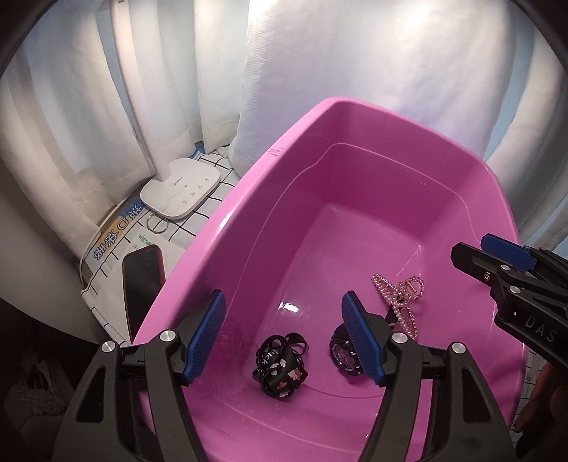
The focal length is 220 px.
Tell me the distance from the viewpoint to the surface at [319, 73]. Measure in inches. Answer in JSON.
Answer: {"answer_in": 9}
Farther one, the surface at [278, 247] or the surface at [165, 200]? Answer in JSON.
Answer: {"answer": "surface at [165, 200]"}
In the actual world, the surface at [319, 73] is how far from the surface at [336, 197], in inches? Answer in JSON.
Answer: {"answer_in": 8}
How far does the camera sit from the surface at [382, 148], in inches? Answer in JSON.
Answer: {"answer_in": 10}
Is the surface at [461, 152] or the surface at [336, 197] the nearer one? Answer in JSON.
Answer: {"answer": "surface at [461, 152]"}
Check whether the distance from the camera to the surface at [345, 398] exceeds 20 inches. Answer in JSON.
Answer: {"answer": false}
The surface at [382, 148] to the surface at [461, 152], how far, in inches? Answer in JSON.
Answer: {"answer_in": 5}
